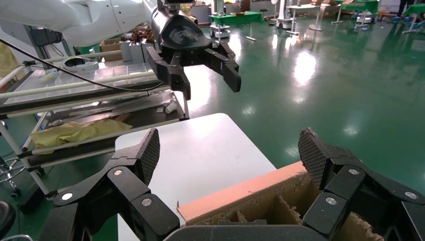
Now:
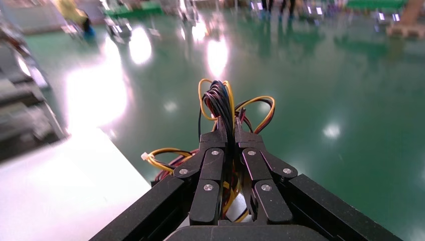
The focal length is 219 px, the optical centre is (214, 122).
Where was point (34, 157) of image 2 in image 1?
[185, 123]
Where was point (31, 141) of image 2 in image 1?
[163, 113]
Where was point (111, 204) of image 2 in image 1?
[243, 166]
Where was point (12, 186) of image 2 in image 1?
[176, 138]
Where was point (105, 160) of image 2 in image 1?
[235, 136]
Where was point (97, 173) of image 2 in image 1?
[230, 143]
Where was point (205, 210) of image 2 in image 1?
on the gripper
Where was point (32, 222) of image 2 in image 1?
[192, 163]
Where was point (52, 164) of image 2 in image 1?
[198, 130]
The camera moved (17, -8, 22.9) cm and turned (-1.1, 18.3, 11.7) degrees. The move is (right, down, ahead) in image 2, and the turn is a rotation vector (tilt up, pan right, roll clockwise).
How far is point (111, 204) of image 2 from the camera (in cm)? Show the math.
In image 1: (243, 166)
Lens distortion: small
Corrected for the turn = (243, 166) rotated by (1.1, -18.3, -11.7) degrees = (181, 162)
Disparity in x = 181 - 111 = 70 px
Pixels from centre = 181 - 214 = -33 px
Depth = (focal length × move right - pixels from centre × move ahead) / disparity = (219 × 17 - (-33) × 22.9) / 70 = (3723 - (-755.7)) / 70 = 4478.7 / 70 = 64.0 cm
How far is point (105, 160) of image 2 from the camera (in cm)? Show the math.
In image 1: (235, 136)
Lens distortion: small
Corrected for the turn = (235, 136) rotated by (1.1, -18.3, -11.7) degrees = (167, 135)
Disparity in x = 167 - 105 = 62 px
Pixels from centre = 167 - 214 = -47 px
Depth = (focal length × move right - pixels from centre × move ahead) / disparity = (219 × 17 - (-47) × 22.9) / 62 = (3723 - (-1076.3)) / 62 = 4799.3 / 62 = 77.4 cm
